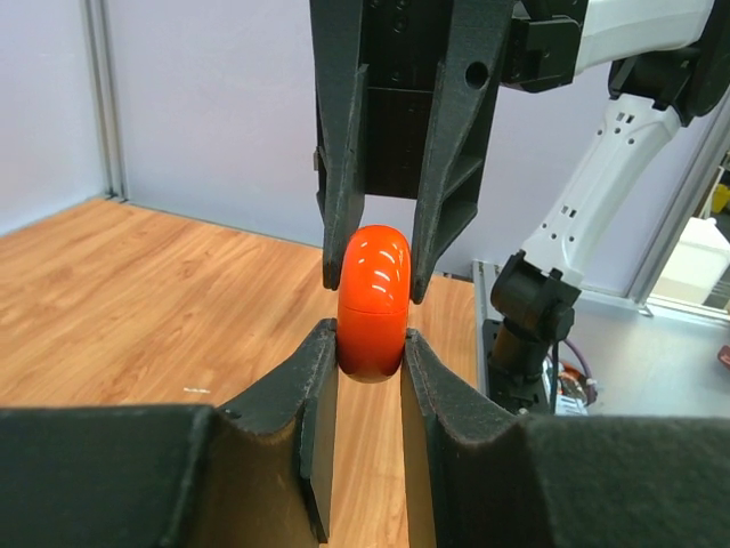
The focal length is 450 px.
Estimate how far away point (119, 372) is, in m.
0.459
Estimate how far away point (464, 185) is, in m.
0.189
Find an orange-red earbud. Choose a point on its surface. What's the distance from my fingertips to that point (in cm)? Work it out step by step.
Where the fingertips would meet: pixel (369, 333), depth ≈ 14.9 cm
Orange-red earbud: pixel (376, 265), depth ≈ 12.5 cm
Ahead = object depth − fingertip depth = 12.5 − 14.9 = -2.4 cm
Right of the fingertips ≈ 0.2 cm
Down from the fingertips ≈ -2.2 cm
Total distance = √(ahead² + right² + down²) = √((-2.4)² + 0.2² + (-2.2)²) = 3.3 cm
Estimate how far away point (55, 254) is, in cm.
63.6
